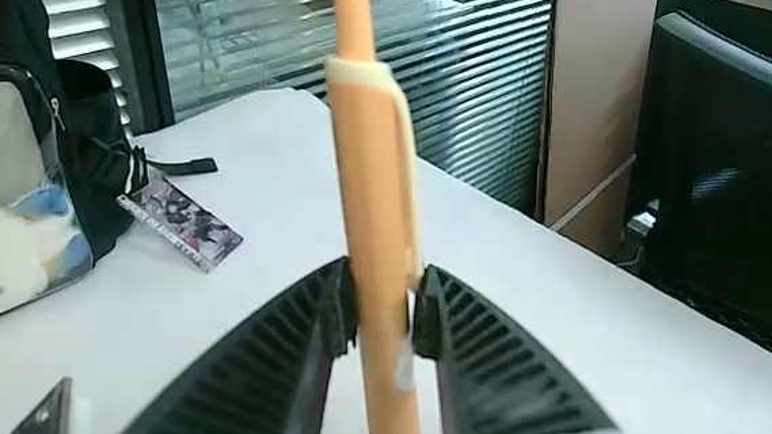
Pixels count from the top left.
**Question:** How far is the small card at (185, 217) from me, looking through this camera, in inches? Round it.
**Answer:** Its depth is about 21 inches.

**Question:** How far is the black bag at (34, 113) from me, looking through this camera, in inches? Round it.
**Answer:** Its depth is about 17 inches.

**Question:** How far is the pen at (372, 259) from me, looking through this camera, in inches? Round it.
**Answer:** Its depth is about 5 inches.

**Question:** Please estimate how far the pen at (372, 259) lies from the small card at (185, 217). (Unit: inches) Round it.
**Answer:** ~17 inches

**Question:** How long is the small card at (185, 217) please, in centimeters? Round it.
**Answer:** It measures roughly 9 centimeters.

